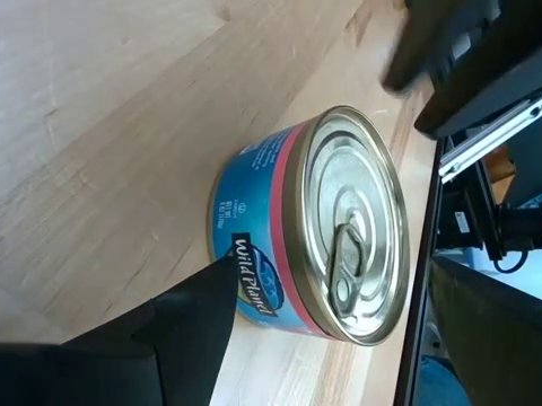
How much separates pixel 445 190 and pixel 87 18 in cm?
51.2

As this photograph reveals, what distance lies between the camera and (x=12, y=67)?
0.297 feet

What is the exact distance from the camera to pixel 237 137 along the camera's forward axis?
0.149m

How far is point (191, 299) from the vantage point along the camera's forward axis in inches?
2.92

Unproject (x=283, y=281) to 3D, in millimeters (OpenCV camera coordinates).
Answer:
(4, 24, 110)

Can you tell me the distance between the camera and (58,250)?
0.092 m

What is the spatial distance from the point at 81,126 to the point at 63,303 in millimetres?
46

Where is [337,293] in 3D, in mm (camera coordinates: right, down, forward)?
(21, 28, 112)

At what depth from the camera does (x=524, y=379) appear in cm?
6.2

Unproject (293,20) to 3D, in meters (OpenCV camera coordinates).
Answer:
(0.012, -0.098, 0.196)

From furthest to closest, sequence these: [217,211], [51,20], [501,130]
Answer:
[501,130]
[217,211]
[51,20]

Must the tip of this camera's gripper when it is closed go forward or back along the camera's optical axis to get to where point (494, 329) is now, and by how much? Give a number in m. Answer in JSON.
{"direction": "back", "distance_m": 0.039}

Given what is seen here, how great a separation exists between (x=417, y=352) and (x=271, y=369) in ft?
0.561

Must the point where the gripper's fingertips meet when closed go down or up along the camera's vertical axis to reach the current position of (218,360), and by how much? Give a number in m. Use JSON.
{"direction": "down", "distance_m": 0.020}

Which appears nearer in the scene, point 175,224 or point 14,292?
point 14,292

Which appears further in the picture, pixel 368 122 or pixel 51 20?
pixel 368 122

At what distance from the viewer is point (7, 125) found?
0.088 metres

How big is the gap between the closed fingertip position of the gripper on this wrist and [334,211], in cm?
2.1

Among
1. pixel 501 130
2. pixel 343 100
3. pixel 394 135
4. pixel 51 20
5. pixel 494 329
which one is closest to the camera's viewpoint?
pixel 494 329

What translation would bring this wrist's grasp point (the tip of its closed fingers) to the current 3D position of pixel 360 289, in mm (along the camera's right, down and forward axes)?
(15, 9, 14)

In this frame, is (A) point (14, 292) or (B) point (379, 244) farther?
(B) point (379, 244)

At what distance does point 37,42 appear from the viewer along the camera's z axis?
96 millimetres

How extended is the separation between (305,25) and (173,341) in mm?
191

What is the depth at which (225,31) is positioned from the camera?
0.152 meters

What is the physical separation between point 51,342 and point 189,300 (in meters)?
0.041

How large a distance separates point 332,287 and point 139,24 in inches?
4.09

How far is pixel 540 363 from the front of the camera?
2.29 inches
